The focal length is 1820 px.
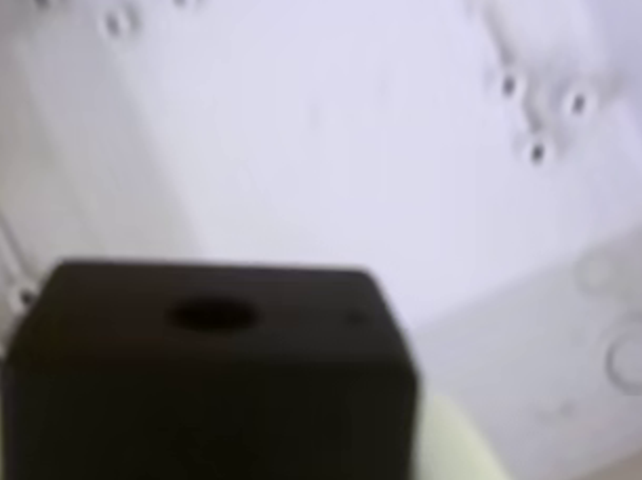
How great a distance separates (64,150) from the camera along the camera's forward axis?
272 mm

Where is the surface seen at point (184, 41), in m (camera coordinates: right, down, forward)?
(-0.020, -0.030, 0.271)

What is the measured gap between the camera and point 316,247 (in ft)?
0.887

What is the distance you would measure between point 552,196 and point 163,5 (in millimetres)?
65

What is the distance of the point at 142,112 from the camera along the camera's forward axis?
27.1cm

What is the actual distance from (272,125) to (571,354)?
5.6 cm

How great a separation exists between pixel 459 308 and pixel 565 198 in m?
0.022

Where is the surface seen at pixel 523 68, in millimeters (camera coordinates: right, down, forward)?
(30, -26, 270)

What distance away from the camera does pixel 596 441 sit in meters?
0.267

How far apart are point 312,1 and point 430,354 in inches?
2.20

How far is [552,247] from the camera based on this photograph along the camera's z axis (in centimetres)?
26.8

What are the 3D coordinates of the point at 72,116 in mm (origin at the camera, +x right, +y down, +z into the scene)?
(-37, -19, 271)

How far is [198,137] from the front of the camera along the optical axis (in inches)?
10.66

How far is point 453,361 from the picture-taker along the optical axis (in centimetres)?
27.2

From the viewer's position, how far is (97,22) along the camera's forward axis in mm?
271

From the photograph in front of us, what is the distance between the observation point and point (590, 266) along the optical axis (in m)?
0.268
